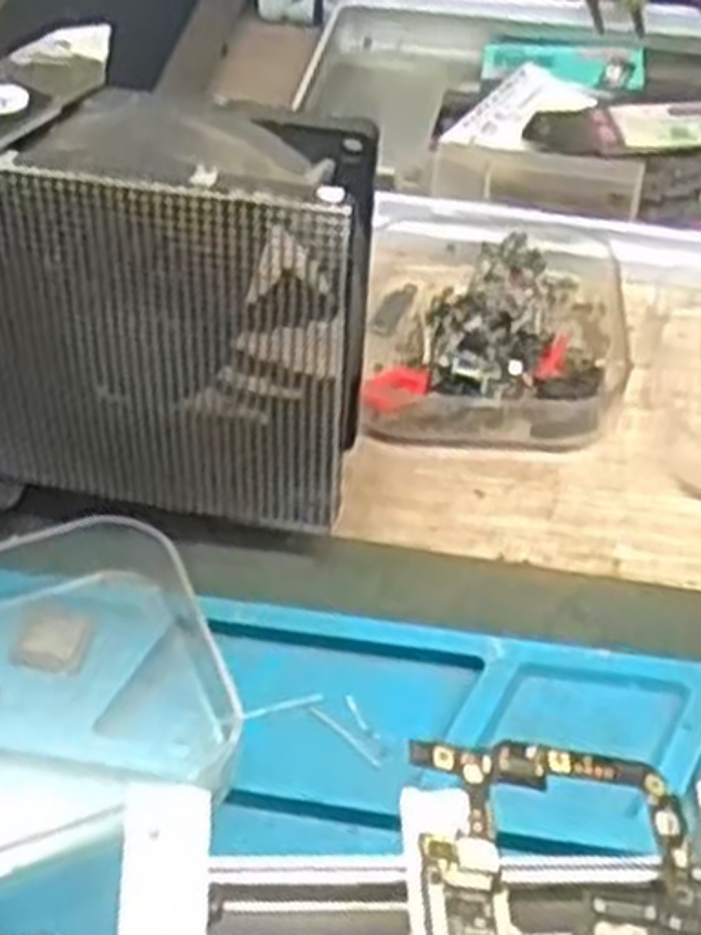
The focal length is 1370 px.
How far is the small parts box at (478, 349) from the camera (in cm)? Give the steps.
Edges: (366, 336), (628, 336)
Physical size ≈ 6.0 cm
Apparent size = 628 - 366 = 262 px
Depth = focal length × physical size / apparent size = 1370 × 6.0 / 262 = 31.4 cm
